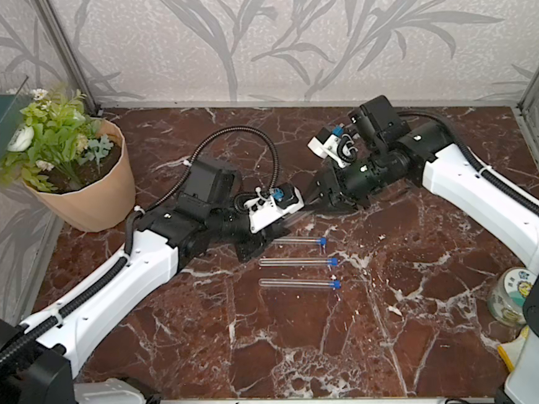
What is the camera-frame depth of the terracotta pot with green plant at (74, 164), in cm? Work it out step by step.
Opposite edges: (48, 208), (100, 119)
Real size ≈ 19.9 cm
Apparent size = √((100 − 48)² + (208 − 119)²) = 103 px
Focal length ≈ 460 px
Distance from the camera = focal length × real size / apparent size = 460 × 19.9 / 103 = 88.9 cm
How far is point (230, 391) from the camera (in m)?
0.79
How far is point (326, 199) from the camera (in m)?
0.71
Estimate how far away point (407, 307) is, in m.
0.89
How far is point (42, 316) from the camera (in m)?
0.45
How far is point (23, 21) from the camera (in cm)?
97.3
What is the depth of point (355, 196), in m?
0.72
